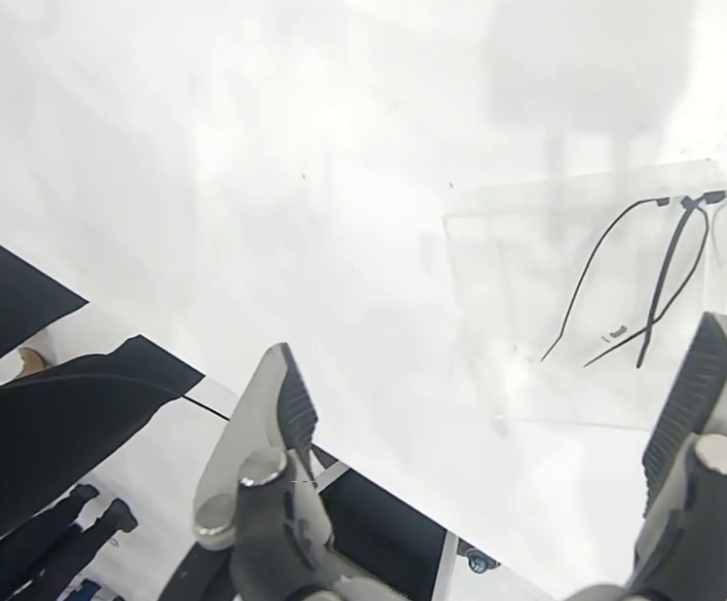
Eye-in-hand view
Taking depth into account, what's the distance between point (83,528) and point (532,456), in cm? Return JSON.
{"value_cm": 296.7}

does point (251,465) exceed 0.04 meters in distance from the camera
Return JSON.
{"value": true}

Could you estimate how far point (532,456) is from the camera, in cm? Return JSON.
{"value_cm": 22.9}

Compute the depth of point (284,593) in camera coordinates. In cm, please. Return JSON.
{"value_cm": 6.9}

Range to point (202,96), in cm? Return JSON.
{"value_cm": 24.7}

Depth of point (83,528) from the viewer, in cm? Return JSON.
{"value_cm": 260.0}

